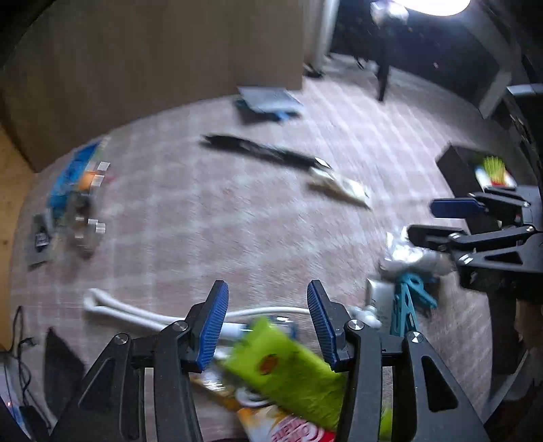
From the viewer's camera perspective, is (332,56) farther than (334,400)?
Yes

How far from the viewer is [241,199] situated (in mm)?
191

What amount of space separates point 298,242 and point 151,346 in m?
0.14

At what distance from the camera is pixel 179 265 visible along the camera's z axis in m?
0.16

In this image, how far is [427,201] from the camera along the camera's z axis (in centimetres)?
20.2

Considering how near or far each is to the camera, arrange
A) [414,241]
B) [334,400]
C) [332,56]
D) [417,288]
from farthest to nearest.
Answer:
[332,56]
[417,288]
[414,241]
[334,400]

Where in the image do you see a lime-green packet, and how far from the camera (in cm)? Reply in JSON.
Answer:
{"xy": [284, 367], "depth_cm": 10.9}

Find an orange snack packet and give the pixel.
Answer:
(288, 425)

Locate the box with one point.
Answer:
[458,163]

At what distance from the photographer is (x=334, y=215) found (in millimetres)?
188

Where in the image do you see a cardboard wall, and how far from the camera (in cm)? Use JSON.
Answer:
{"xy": [153, 67], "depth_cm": 19.4}

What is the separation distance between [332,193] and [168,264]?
166mm

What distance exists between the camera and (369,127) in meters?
0.25

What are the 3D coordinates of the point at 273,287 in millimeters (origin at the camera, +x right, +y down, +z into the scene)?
(4, 44, 160)

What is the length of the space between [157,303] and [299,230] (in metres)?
0.14

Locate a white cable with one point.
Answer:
(128, 315)

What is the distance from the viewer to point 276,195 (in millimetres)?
194

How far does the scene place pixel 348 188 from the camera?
0.20 metres

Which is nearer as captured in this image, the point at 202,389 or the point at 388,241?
the point at 202,389

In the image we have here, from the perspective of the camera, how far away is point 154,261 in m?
0.16

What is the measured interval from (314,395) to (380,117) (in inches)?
14.36

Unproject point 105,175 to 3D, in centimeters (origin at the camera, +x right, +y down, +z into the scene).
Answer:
(-21.1, -7.2, 20.3)

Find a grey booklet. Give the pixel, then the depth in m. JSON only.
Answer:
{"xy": [265, 96], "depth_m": 0.247}
